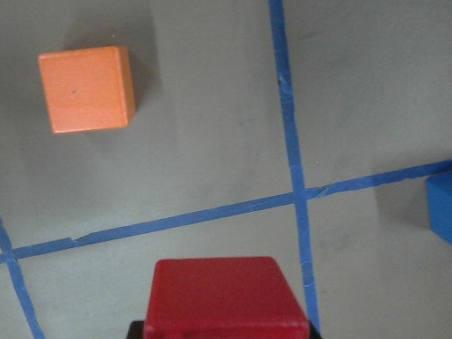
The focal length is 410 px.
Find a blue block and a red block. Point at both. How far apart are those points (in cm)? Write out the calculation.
Blue block: at (448, 189), depth ≈ 30.6 cm
Red block: at (226, 337), depth ≈ 12.0 cm
Offset in the image plane ≈ 18.8 cm
Depth offset = 30.6 - 12.0 = 18.6 cm
Straight-line distance = sqrt(offset in the image plane^2 + depth offset^2) = sqrt(18.8^2 + 18.6^2) = 26.4 cm
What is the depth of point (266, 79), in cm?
30.1
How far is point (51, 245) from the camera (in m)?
0.342
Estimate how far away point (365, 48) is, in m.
0.296
